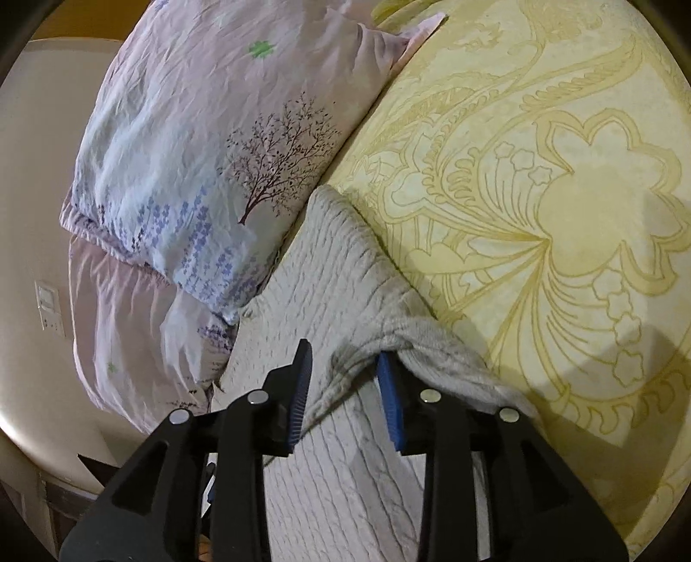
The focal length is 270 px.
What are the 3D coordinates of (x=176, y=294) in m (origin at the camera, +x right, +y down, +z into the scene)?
(-0.255, 0.018, 0.344)

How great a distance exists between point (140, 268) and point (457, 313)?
41.6cm

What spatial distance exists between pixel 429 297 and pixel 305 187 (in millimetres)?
194

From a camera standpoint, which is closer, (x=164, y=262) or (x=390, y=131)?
(x=390, y=131)

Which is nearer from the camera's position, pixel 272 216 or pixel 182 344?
pixel 272 216

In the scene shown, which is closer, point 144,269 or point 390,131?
point 390,131

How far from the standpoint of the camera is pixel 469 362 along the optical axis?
0.088 metres

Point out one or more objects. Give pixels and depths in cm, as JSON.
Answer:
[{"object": "floral pillows", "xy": [194, 173], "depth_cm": 21.8}, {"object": "yellow bedspread", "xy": [562, 195], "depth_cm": 7.6}]

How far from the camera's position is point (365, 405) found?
12.7 cm

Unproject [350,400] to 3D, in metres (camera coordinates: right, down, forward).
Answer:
(0.003, 0.065, 0.135)

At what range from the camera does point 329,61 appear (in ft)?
0.608

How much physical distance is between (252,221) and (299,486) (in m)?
0.246

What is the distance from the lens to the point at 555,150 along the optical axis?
0.079 metres

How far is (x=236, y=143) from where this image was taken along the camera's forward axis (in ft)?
0.688

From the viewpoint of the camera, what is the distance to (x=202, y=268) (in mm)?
281

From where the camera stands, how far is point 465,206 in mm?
118

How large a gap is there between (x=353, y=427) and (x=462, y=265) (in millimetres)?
100

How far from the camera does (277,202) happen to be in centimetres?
25.7
